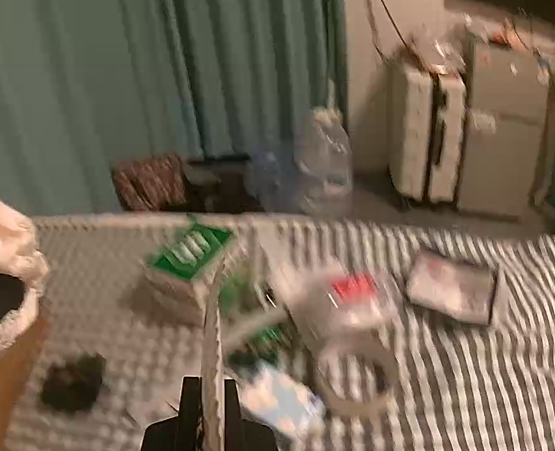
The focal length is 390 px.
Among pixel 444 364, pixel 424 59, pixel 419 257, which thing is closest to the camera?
pixel 444 364

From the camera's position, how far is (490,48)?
131.7 centimetres

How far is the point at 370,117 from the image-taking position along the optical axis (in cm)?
193.7

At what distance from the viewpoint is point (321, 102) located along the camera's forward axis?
1981mm

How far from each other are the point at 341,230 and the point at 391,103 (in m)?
1.46

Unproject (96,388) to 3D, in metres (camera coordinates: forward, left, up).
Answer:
(0.344, 0.182, -0.164)

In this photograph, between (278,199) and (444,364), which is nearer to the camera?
(444,364)

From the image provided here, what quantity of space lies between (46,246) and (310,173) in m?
1.19

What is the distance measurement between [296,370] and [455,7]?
74.34 inches

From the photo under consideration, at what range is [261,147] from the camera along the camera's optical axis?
218.1cm

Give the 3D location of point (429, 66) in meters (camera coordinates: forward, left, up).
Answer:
(1.441, -0.637, 0.658)

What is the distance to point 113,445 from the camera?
29.8 cm

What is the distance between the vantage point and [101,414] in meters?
0.33

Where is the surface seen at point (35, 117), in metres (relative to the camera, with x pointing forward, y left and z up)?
(0.983, 0.694, 0.351)

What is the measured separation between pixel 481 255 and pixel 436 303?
0.524 ft

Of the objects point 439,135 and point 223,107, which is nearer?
point 439,135

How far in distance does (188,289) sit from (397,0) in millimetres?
1808

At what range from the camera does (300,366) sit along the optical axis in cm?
37.7

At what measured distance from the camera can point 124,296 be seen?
0.46m

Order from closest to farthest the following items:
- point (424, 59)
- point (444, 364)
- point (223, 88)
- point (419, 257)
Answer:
1. point (444, 364)
2. point (419, 257)
3. point (424, 59)
4. point (223, 88)

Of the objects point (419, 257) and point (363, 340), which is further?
point (419, 257)

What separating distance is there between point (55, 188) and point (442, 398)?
1188 mm

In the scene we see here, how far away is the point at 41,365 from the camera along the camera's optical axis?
37.1 cm
